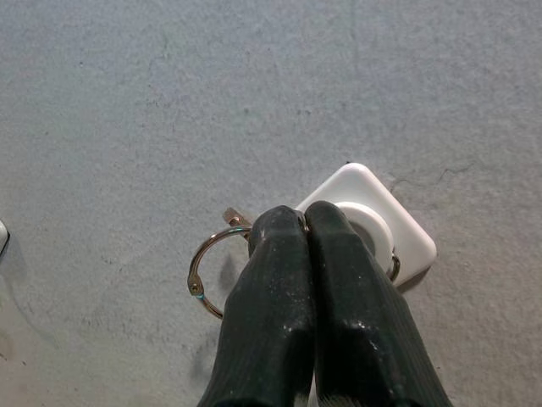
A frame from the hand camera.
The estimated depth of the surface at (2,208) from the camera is 0.208 m.
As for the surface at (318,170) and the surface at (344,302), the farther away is the surface at (318,170).
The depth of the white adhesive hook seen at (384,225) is 0.106 m.
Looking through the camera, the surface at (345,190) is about 0.111 m away.
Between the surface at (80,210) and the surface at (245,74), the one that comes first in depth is the surface at (245,74).
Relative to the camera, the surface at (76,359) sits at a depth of 0.205 m.
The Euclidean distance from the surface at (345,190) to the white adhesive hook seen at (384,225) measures 0.016 m.
